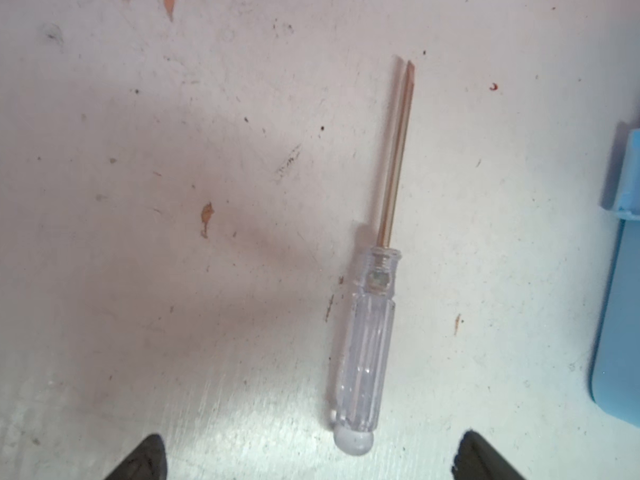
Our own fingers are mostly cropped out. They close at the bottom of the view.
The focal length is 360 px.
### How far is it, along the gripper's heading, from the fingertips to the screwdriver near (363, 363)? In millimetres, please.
Close to 46 millimetres.

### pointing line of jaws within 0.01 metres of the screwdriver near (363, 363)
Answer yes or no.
No

